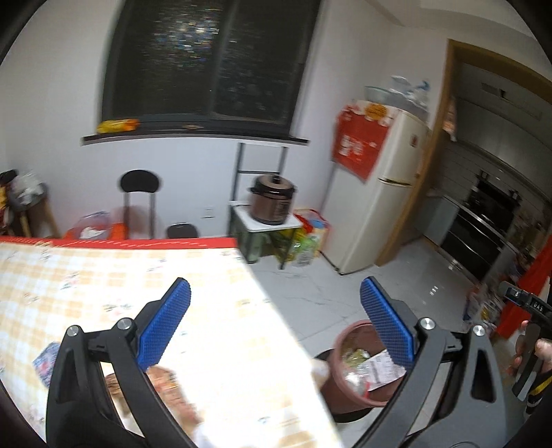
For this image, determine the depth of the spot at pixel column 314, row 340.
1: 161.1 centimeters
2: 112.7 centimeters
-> 2
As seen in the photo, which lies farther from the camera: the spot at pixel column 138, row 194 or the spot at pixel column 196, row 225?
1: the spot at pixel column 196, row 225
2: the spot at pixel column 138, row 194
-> 1
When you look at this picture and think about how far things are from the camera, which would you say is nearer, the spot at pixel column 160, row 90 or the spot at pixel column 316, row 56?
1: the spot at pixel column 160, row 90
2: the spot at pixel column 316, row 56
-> 1
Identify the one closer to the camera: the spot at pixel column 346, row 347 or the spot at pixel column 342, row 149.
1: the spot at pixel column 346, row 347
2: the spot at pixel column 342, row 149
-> 1
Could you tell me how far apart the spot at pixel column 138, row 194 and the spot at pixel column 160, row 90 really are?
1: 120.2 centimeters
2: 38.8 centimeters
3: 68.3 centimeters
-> 3
